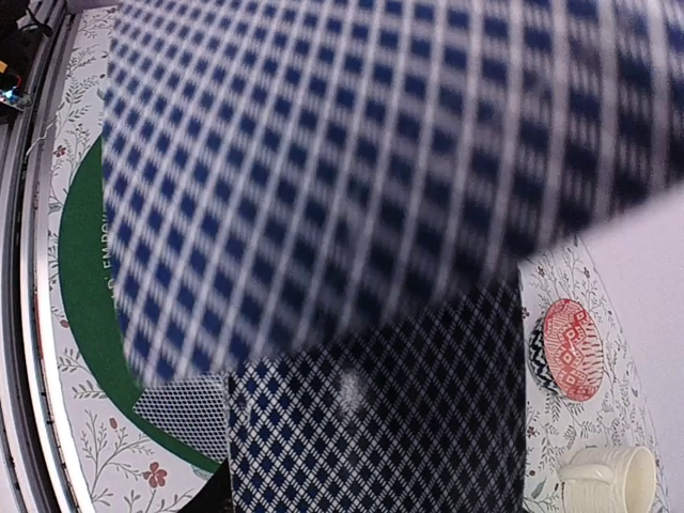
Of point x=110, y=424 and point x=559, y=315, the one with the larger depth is point x=559, y=315.
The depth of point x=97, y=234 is 26.4 centimeters.
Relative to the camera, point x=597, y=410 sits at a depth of 37.7 centimeters.
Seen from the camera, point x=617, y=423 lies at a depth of 38.1 centimeters.
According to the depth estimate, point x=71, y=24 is 37.0 centimeters from the camera.
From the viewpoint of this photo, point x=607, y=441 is 36.1 centimeters away.
